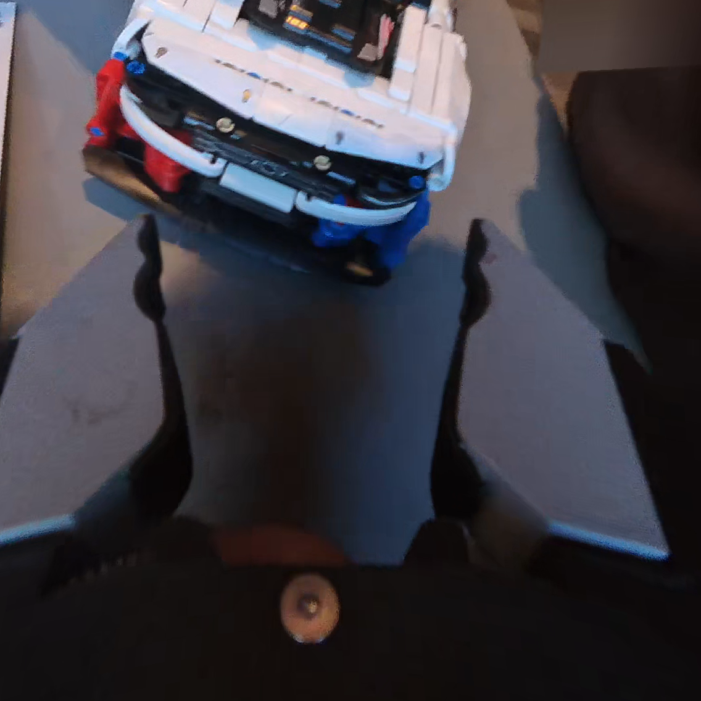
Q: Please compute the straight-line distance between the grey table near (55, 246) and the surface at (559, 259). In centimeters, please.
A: 21.5 cm
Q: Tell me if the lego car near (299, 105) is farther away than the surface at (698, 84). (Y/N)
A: N
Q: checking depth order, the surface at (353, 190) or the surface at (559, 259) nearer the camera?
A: the surface at (353, 190)
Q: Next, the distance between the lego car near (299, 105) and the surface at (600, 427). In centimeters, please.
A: 11.9 cm
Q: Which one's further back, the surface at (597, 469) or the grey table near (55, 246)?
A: the grey table near (55, 246)
